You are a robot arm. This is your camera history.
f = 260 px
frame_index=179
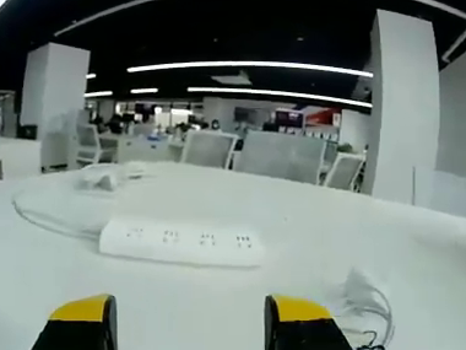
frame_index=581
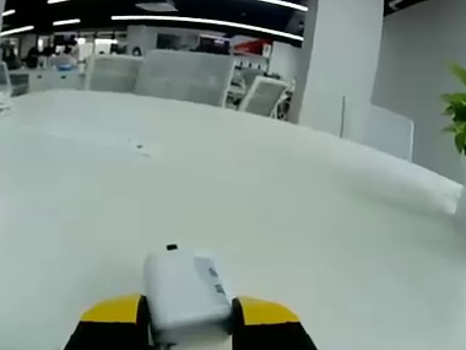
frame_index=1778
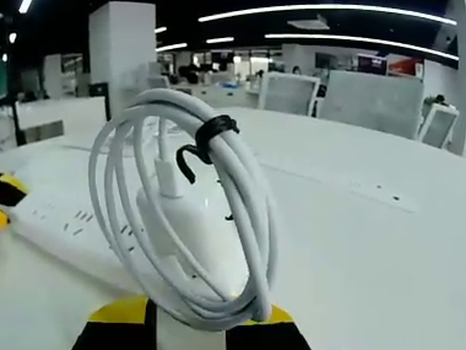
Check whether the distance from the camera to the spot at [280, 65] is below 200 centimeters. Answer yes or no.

no

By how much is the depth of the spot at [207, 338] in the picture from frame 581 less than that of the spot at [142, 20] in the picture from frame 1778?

398.3 centimeters

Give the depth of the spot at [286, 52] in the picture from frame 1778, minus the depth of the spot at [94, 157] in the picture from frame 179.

186.1 centimeters

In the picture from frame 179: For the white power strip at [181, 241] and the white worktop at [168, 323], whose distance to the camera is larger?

the white power strip

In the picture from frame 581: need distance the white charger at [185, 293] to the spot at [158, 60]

110.6 centimeters

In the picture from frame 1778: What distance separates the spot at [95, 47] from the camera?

414.2 centimeters

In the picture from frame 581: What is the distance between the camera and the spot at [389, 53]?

238.1 centimeters

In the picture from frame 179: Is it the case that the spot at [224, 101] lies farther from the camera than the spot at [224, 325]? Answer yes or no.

yes

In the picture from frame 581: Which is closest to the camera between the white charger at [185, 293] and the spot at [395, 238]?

the white charger at [185, 293]

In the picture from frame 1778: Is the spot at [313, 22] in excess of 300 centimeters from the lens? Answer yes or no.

yes

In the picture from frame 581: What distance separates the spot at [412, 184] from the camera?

60.3 centimeters

